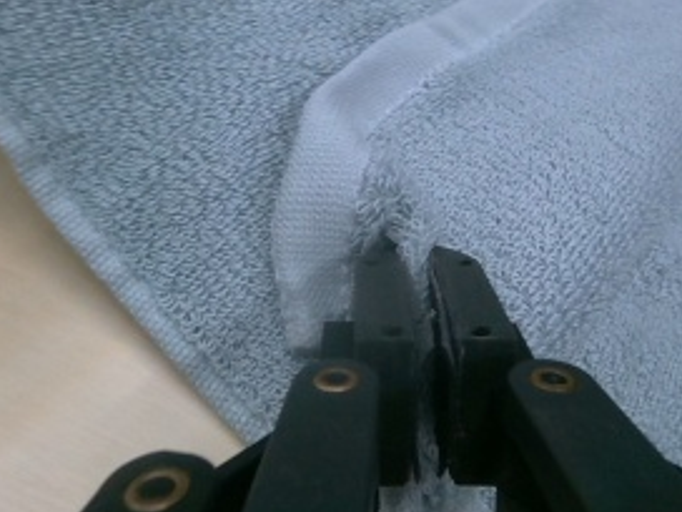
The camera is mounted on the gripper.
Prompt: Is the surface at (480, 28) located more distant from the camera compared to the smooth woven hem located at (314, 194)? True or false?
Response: true

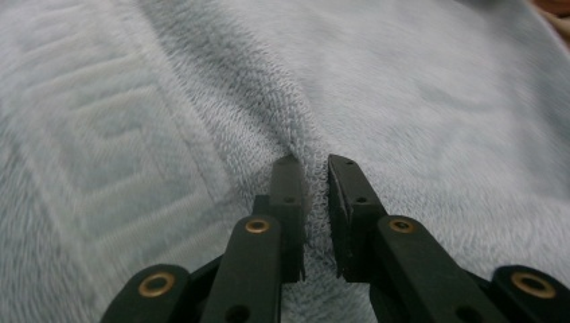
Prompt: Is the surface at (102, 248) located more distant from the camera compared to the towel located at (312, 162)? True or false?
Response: false

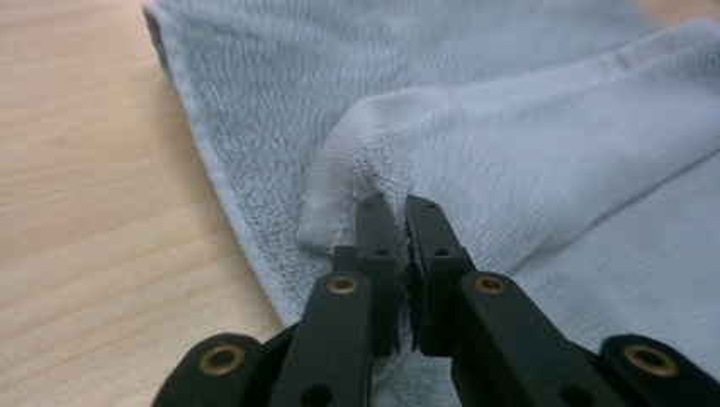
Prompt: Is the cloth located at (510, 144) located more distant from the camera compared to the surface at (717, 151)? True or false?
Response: false

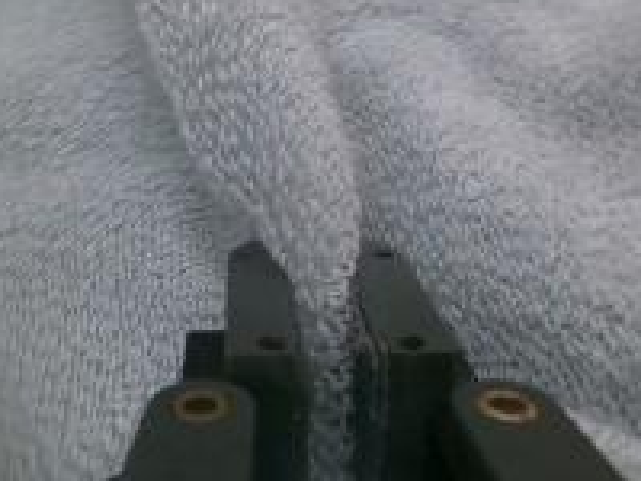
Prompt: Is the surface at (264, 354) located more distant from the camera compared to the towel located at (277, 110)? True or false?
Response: false

